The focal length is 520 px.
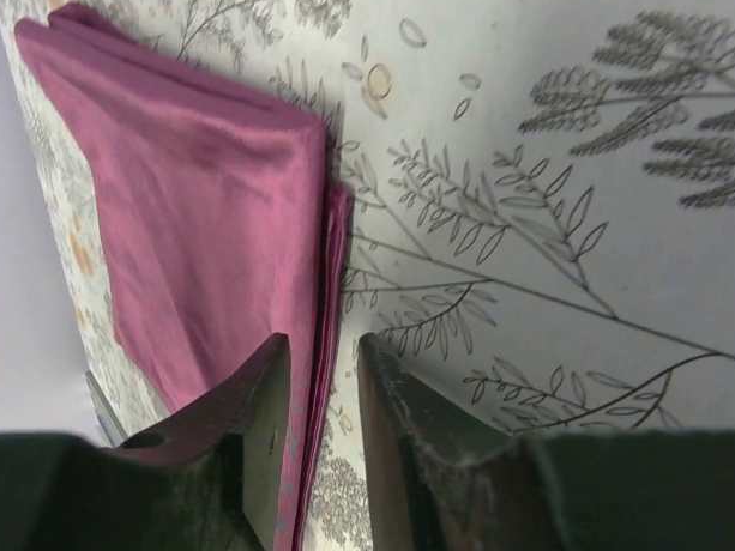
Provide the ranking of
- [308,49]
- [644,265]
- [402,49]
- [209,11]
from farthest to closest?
[209,11] > [308,49] > [402,49] > [644,265]

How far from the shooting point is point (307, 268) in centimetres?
14.7

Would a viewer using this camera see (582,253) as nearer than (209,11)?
Yes

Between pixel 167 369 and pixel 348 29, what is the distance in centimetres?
25.4

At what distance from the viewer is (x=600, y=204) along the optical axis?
0.297 feet

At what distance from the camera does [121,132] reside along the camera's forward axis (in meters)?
0.23

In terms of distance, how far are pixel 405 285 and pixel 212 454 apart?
0.08 m

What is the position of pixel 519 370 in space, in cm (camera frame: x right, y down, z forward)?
(3.2, 2.0, 11.4)

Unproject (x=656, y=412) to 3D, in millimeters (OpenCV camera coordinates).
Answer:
(50, 24, 93)

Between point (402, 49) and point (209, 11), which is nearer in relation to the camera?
point (402, 49)

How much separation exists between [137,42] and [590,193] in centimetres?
21.0

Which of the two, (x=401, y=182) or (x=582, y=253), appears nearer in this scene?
(x=582, y=253)

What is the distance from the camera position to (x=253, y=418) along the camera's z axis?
8.3 centimetres

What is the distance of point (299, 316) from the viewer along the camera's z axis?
0.513ft

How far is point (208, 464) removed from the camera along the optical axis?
0.05 m

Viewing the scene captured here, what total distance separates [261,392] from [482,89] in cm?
7.1

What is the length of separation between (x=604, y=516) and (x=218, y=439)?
0.05m

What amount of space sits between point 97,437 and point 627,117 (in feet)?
2.90

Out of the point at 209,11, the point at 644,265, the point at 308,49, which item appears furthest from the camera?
the point at 209,11

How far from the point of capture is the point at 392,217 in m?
0.13

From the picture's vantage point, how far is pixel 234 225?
0.18m

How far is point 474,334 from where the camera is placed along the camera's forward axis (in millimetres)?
121

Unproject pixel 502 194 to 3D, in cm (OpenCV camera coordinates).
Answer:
(2.6, -1.6, 10.4)
